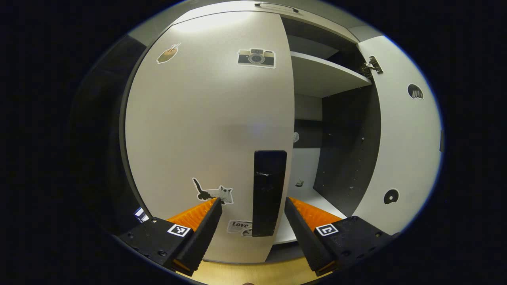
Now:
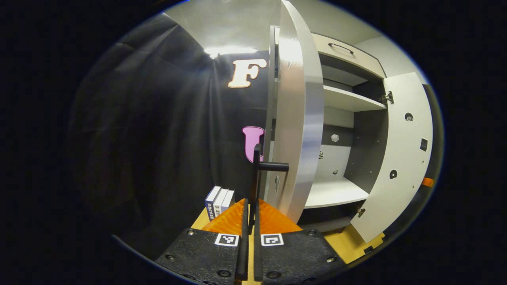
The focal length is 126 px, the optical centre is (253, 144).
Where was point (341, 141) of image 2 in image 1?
[305, 141]
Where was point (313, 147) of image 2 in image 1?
moved
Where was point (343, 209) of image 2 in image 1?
hidden
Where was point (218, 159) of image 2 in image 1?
hidden
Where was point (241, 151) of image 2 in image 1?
hidden
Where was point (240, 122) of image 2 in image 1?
hidden
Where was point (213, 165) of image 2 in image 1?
hidden
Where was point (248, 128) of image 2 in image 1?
hidden
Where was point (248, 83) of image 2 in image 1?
hidden
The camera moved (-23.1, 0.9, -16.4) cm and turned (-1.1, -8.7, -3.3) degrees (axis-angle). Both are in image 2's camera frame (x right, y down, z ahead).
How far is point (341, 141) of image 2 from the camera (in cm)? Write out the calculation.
Match in image 1: (305, 141)
Lens distortion: too large to triangulate
Depth by eye: about 58.9 cm
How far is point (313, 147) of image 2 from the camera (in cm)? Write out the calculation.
Match in image 1: it moved, so can't triangulate
Depth by eye: about 9.5 cm
